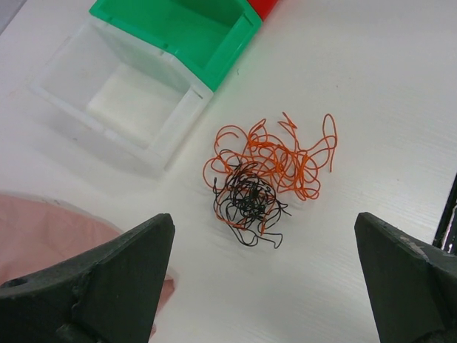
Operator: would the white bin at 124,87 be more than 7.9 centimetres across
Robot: Yes
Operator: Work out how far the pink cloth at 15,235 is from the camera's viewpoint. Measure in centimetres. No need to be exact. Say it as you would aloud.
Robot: Thirty-seven centimetres
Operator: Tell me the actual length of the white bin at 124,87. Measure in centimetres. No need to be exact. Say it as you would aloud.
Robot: Eighteen centimetres
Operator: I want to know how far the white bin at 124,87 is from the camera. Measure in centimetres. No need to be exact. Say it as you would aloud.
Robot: Forty-five centimetres
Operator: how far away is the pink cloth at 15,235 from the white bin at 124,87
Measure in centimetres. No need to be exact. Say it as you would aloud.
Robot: Twenty-three centimetres
